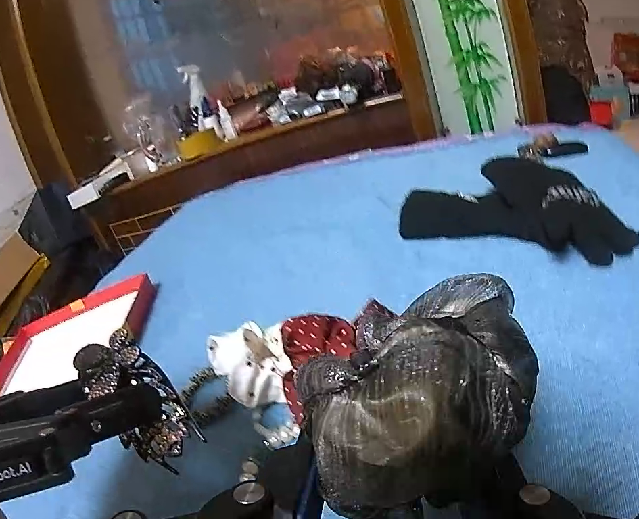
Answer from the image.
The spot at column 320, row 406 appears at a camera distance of 9.9 cm.
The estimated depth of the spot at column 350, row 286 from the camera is 39.1 cm.
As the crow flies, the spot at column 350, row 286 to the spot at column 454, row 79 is 76.8 cm.
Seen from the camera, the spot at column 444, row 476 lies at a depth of 7.4 cm.
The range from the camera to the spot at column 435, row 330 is 9.4 cm.
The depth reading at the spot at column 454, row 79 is 91.9 cm.
